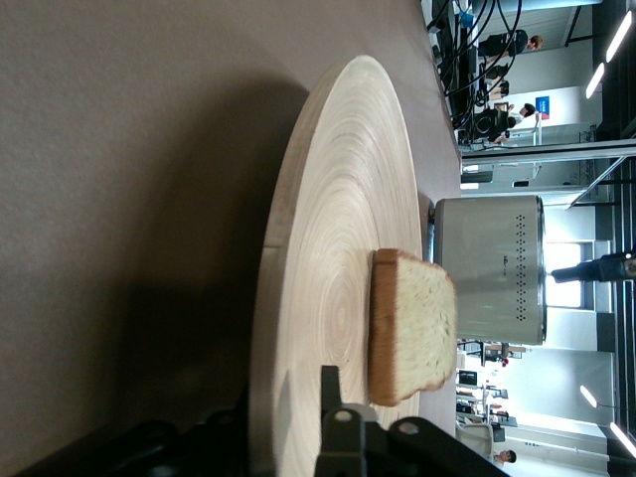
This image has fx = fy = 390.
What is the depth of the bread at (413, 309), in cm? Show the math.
Actual size: about 11.3 cm
Endpoints: (410, 397), (416, 257)
Size in the image = sqrt((416 - 410)^2 + (397 - 257)^2) = 140 px
Depth = focal length * actual size / size in the image = 390 * 11.3 / 140 = 31.5 cm
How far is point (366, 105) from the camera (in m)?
0.239
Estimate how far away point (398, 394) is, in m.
0.295
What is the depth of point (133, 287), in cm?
12.0
